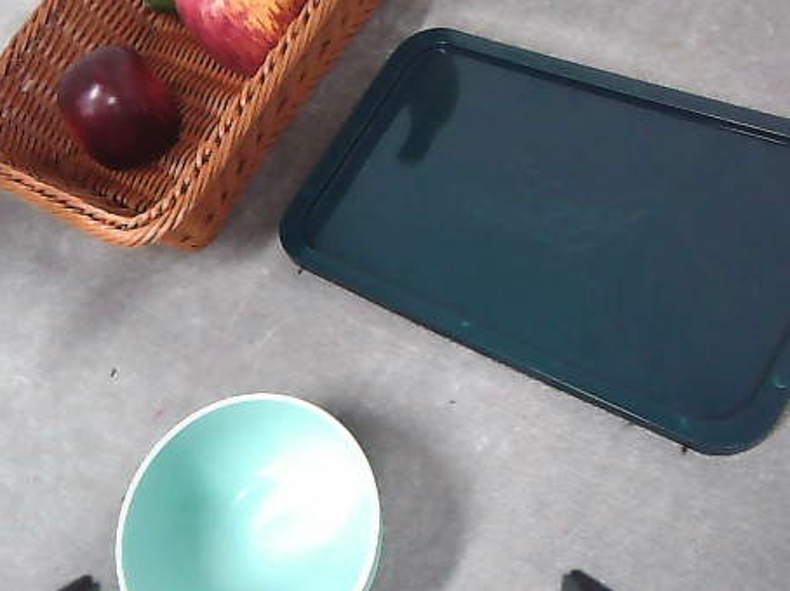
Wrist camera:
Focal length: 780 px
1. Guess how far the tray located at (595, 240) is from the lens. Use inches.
The distance from the camera to the tray located at (595, 240) is 15.0 inches.
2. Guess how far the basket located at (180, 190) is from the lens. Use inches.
The distance from the camera to the basket located at (180, 190) is 15.8 inches.
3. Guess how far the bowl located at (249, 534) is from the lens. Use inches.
The distance from the camera to the bowl located at (249, 534) is 15.2 inches.
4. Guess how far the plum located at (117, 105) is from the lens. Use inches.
The distance from the camera to the plum located at (117, 105) is 17.6 inches.
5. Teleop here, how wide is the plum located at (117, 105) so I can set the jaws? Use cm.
A gripper closing on the plum located at (117, 105) needs an opening of about 6.1 centimeters.
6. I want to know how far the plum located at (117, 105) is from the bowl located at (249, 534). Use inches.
The direct distance between the plum located at (117, 105) and the bowl located at (249, 534) works out to 10.1 inches.
